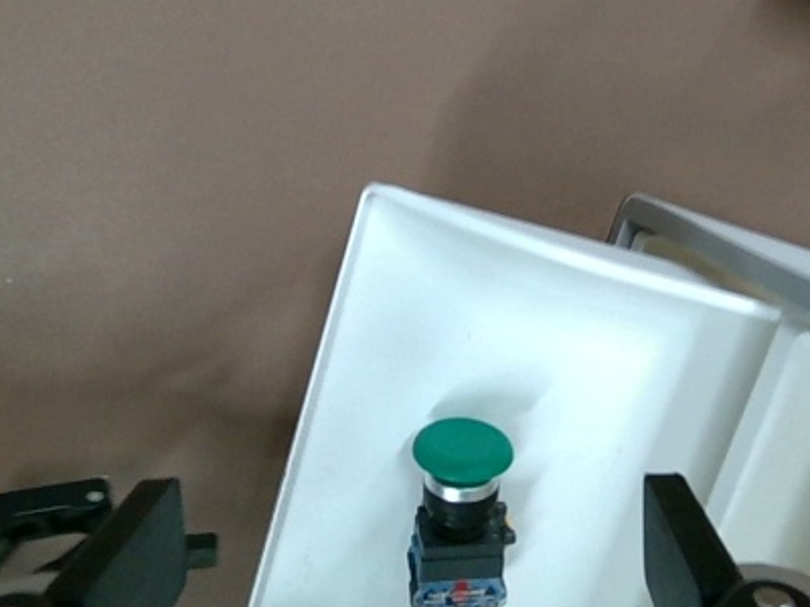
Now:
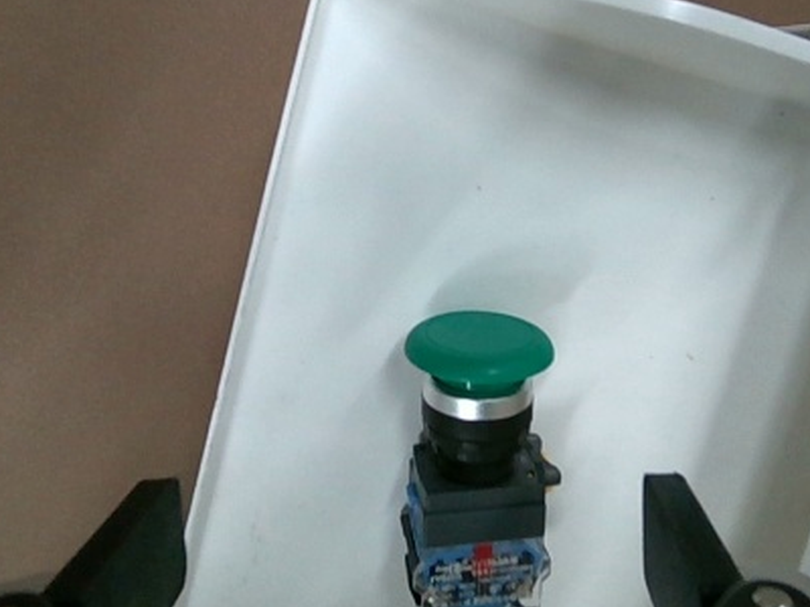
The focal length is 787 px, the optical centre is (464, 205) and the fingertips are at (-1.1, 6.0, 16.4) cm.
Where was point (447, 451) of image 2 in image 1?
[438, 520]
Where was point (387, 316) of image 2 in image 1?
[402, 420]
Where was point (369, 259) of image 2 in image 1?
[391, 382]
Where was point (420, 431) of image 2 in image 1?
[423, 497]
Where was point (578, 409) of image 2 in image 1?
[534, 485]
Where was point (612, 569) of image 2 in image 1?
[554, 598]
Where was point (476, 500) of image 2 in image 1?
[457, 552]
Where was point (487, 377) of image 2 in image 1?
[466, 475]
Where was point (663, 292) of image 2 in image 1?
[598, 406]
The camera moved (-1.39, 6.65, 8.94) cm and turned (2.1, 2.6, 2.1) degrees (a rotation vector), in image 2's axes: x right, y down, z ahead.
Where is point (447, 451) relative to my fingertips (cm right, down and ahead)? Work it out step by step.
In image 1: (438, 520)
Lens distortion: small
Corrected for the turn = (438, 520) rotated by (-2.1, -2.6, -2.1) degrees = (414, 556)
Shift in y = 556 - 451 = 105 px
Pixels from centre = 556 - 205 = 351 px
Depth = (focal length × move down - pixels from centre × move ahead) / shift = (787 × 6.65 - 351 × 8.94) / 105 = (5233.55 - 3137.94) / 105 = 2095.61 / 105 = 20.0 cm
Right of the camera = (x - centre x) × depth / focal length = (447 - 464) × 20.0 / 787 = -0.4 cm
Down from the camera = (y - centre y) × depth / focal length = (451 - 205) × 20.0 / 787 = 6.3 cm
From the fingertips = (right, down, depth) - fingertips = (-0.4, 6.3, 20.0) - (-1.1, 6.0, 16.4) = (0.7, 0.3, 3.6) cm
Would closing now pinch that exact spot? no
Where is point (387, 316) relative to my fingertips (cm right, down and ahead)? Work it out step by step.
In image 1: (402, 420)
Lens distortion: small
Corrected for the turn = (402, 420) rotated by (-2.1, -2.6, -2.1) degrees = (374, 455)
Shift in y = 455 - 316 = 139 px
Pixels from centre = 455 - 205 = 250 px
Depth = (focal length × move down - pixels from centre × move ahead) / shift = (787 × 6.65 - 250 × 8.94) / 139 = (5233.55 - 2235) / 139 = 2998.55 / 139 = 21.6 cm
Right of the camera = (x - centre x) × depth / focal length = (387 - 464) × 21.6 / 787 = -2.1 cm
Down from the camera = (y - centre y) × depth / focal length = (316 - 205) × 21.6 / 787 = 3.0 cm
From the fingertips = (right, down, depth) - fingertips = (-2.1, 3.0, 21.6) - (-1.1, 6.0, 16.4) = (-1.0, -3.0, 5.2) cm
Would closing now pinch that exact spot? no
